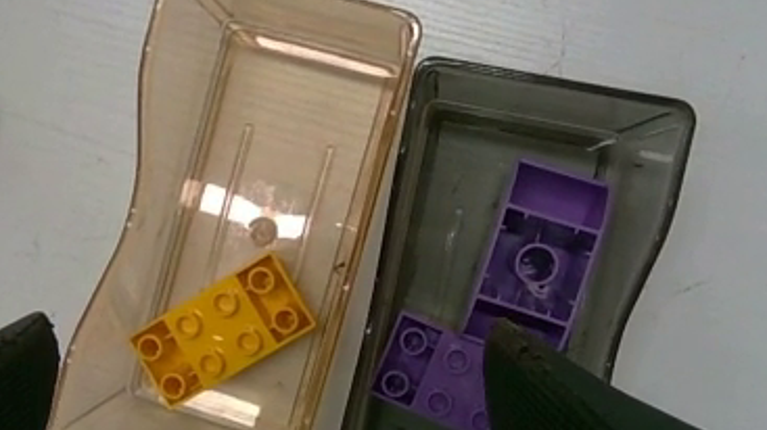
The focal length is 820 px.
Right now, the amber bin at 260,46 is 183 mm from the gripper tips.
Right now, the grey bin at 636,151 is 175 mm from the gripper tips.
